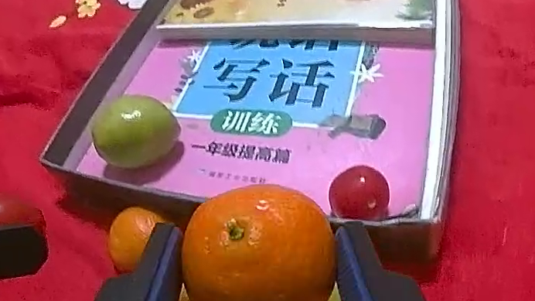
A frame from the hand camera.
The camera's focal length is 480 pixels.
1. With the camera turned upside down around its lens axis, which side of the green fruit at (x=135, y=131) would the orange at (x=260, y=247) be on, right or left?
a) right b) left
b
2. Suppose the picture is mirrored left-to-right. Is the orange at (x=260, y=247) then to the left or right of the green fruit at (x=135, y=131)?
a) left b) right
a
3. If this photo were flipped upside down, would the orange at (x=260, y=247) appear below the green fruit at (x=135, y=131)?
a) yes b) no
b
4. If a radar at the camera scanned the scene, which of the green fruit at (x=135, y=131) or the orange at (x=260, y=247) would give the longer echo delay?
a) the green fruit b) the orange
a
